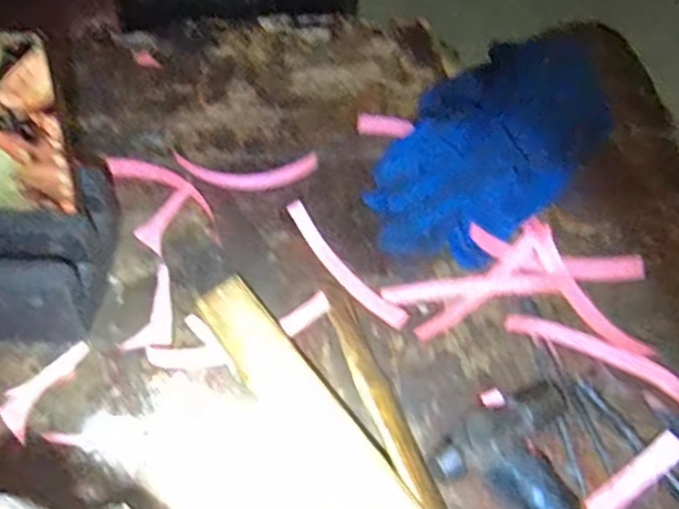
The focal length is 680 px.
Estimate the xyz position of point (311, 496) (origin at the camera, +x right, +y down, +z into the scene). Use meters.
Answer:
(-0.019, 0.166, 0.468)

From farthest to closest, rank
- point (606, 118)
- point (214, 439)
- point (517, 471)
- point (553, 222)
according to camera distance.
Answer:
point (606, 118) > point (553, 222) > point (214, 439) > point (517, 471)

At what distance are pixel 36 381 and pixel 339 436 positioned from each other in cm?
23.2

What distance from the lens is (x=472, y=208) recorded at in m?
0.60

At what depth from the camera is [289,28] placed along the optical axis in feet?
2.53

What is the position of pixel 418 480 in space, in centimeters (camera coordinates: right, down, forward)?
(5.2, 14.9, 45.1)

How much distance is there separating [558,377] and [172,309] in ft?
1.01

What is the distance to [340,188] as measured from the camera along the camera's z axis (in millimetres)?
634

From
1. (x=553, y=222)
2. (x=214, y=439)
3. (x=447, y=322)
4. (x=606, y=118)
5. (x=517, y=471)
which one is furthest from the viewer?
(x=606, y=118)

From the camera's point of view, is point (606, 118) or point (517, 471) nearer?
point (517, 471)

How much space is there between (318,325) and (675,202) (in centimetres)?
34.6

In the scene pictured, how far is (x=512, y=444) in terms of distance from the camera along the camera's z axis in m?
0.45

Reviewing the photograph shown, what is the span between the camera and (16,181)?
1.690 ft

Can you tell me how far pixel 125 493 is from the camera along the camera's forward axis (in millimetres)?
468

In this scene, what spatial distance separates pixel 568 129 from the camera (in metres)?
0.66

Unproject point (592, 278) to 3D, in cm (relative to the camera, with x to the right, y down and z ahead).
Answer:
(21.1, 2.0, 57.0)

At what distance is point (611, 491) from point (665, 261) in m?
0.22

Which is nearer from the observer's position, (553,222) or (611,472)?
(611,472)

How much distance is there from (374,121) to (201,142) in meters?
0.17

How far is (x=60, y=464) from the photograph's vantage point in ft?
1.56

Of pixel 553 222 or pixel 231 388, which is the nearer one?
pixel 231 388

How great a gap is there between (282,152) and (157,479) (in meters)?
0.33

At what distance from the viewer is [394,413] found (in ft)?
1.59
